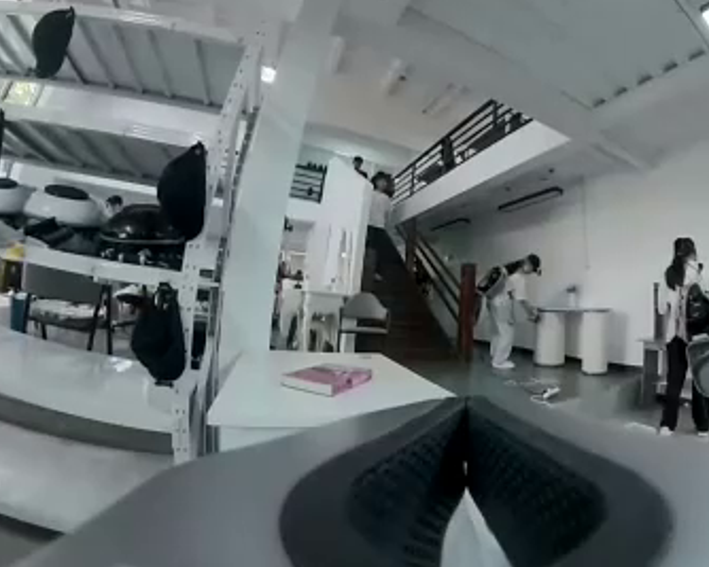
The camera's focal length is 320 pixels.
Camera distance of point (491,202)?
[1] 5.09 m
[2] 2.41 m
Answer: [1]
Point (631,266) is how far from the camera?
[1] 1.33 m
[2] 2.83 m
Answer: [2]
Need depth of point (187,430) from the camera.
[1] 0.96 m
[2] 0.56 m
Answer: [1]
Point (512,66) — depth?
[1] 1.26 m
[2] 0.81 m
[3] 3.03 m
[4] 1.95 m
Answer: [4]
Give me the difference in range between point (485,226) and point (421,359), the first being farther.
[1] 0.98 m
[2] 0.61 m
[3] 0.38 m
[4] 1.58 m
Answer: [4]
